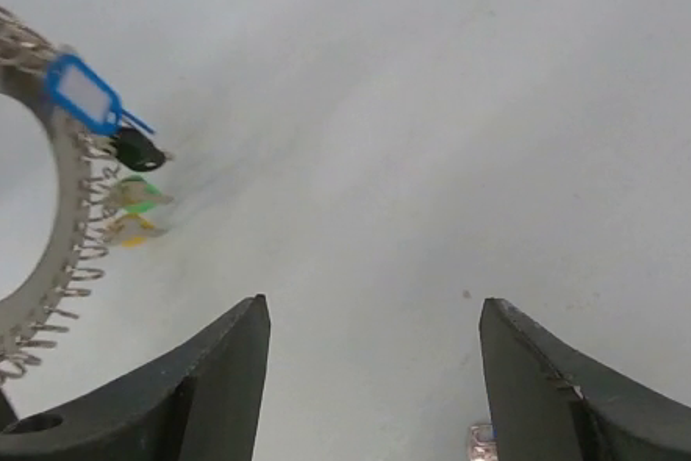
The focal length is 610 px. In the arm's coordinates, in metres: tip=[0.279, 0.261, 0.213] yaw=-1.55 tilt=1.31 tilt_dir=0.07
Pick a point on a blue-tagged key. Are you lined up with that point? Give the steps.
Blue-tagged key: at (75, 88)
Spot straight below the gripper: (444, 421)
Error right in the image ≈ -0.135 m
Error up in the image ≈ 0.118 m
Image right, in the arm's axes = (cos(yaw), sin(yaw)) = (cos(-1.55), sin(-1.55)) = (0.021, -1.000)
Image up, in the arm's axes = (-sin(yaw), cos(yaw)) = (1.000, 0.021)
Move = error right × image right + error up × image up = -0.135 × (0.021, -1.000) + 0.118 × (1.000, 0.021) = (0.115, 0.137) m
Goal = tip + move = (0.279, 0.261) + (0.115, 0.137) = (0.394, 0.398) m
Length of the move = √(0.115² + 0.137²) = 0.179 m
Lined up (within 0.02 m)? 0.179 ≥ 0.02, so no
